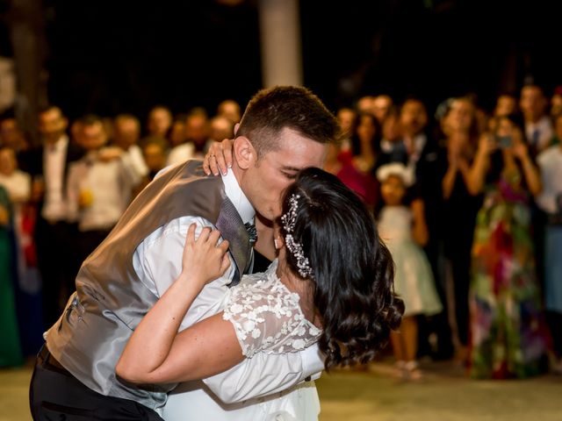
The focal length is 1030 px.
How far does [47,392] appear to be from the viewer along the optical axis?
2.85m

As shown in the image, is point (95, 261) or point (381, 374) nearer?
point (95, 261)

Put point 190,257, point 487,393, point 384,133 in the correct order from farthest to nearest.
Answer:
point 384,133, point 487,393, point 190,257

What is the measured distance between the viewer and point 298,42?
900 cm

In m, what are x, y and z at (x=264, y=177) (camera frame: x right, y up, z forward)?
(-0.05, 0.09, 2.93)

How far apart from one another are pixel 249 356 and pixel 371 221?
49 cm

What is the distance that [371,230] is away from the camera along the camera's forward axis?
109 inches

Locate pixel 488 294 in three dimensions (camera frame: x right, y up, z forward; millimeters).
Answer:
(1375, -555, 6785)

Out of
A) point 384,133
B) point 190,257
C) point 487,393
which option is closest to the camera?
point 190,257

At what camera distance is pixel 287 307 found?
280 centimetres

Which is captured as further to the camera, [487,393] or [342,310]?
[487,393]

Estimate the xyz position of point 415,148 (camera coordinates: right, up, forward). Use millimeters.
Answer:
(1003, 461, 7629)

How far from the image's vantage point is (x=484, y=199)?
23.3 ft

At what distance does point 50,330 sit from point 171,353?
57cm

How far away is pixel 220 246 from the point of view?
2758 millimetres

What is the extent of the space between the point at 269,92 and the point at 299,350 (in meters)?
0.76

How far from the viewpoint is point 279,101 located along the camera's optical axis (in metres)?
2.99

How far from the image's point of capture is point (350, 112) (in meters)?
7.93

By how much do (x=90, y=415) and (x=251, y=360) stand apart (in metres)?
0.46

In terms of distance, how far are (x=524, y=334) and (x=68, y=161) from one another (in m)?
3.70

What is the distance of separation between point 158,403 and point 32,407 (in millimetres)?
352

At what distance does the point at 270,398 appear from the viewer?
308 cm
